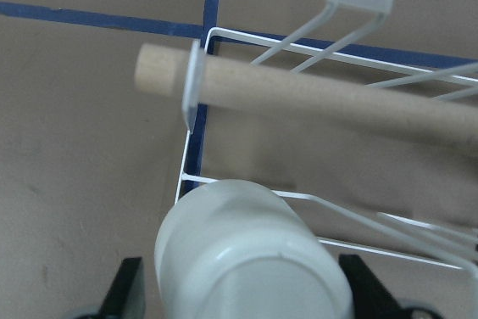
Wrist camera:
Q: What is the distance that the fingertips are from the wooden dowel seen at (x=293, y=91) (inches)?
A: That's about 3.5 inches.
